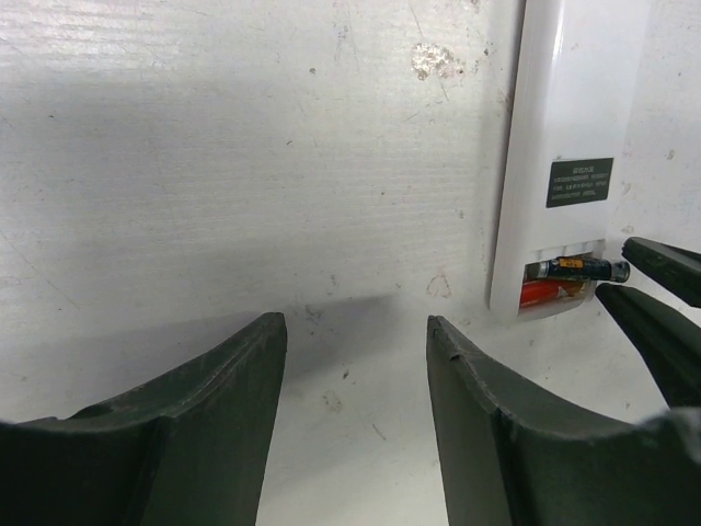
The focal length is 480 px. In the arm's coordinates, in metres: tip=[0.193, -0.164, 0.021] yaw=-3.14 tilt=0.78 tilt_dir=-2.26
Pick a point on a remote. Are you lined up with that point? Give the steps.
Remote: pixel (566, 110)
Spot straight below the gripper: (332, 306)
Gap right in the image ≈ 0.083 m
Gap up in the image ≈ 0.065 m
Image right, in the arm's axes = (cos(yaw), sin(yaw)) = (cos(-3.14), sin(-3.14)) = (-1.000, -0.002)
Image up, in the arm's axes = (-sin(yaw), cos(yaw)) = (0.002, -1.000)
Move = gap right × image right + gap up × image up = 0.083 × (-1.000, -0.002) + 0.065 × (0.002, -1.000) = (-0.083, -0.065) m
Target = tip + move = (0.193, -0.164) + (-0.083, -0.065) = (0.110, -0.229) m
Distance to move = √((-0.083)² + (-0.065)²) = 0.105 m
Lined up (within 0.02 m)? 0.105 ≥ 0.02, so no
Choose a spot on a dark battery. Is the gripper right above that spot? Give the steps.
Dark battery: pixel (577, 266)
Spot straight below the gripper: (332, 306)
Gap right in the image ≈ 0.104 m
Gap up in the image ≈ 0.003 m
Image right, in the arm's axes = (cos(yaw), sin(yaw)) = (cos(-3.14), sin(-3.14)) = (-1.000, -0.002)
Image up, in the arm's axes = (-sin(yaw), cos(yaw)) = (0.002, -1.000)
Move = gap right × image right + gap up × image up = 0.104 × (-1.000, -0.002) + 0.003 × (0.002, -1.000) = (-0.104, -0.003) m
Target = tip + move = (0.193, -0.164) + (-0.104, -0.003) = (0.089, -0.167) m
Distance to move = √((-0.104)² + (-0.003)²) = 0.104 m
Lined up (within 0.02 m)? 0.104 ≥ 0.02, so no
